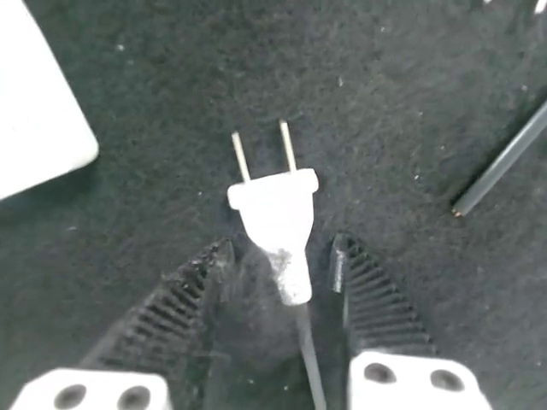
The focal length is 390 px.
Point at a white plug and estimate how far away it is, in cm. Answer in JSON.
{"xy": [273, 214], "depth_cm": 10.8}
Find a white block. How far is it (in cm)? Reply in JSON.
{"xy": [34, 112], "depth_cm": 9.7}
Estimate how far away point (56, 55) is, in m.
0.10
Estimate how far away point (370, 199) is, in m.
0.12
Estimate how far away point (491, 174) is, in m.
0.12
